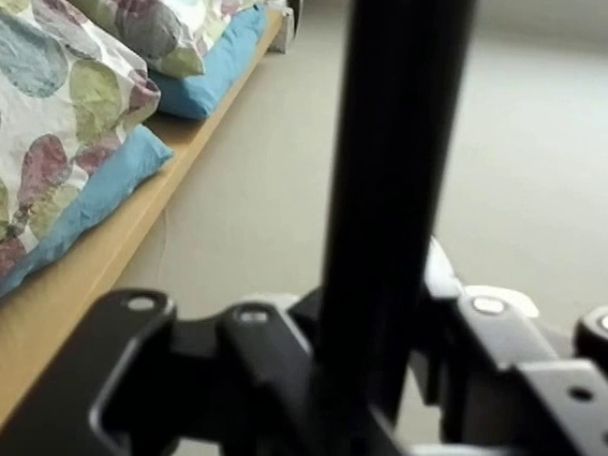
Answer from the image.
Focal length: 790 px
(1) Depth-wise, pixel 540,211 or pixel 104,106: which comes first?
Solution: pixel 104,106
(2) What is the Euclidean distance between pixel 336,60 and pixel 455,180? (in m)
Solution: roughly 0.68 metres
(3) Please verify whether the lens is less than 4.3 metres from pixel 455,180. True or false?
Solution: true
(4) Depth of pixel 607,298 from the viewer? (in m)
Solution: roughly 1.49 metres
